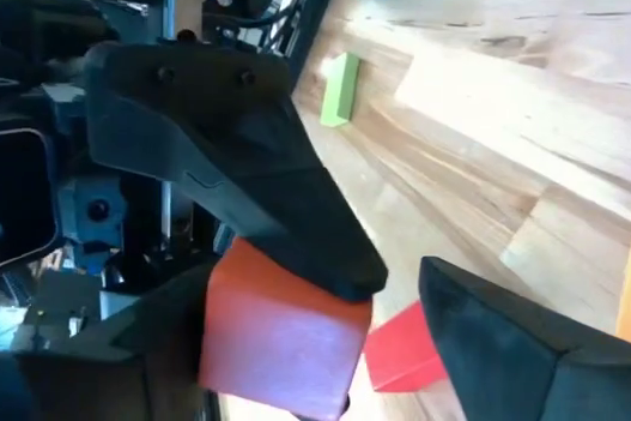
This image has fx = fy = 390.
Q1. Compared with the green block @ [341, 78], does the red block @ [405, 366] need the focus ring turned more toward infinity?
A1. no

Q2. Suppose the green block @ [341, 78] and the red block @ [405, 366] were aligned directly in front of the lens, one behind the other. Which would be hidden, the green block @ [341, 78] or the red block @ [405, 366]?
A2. the green block

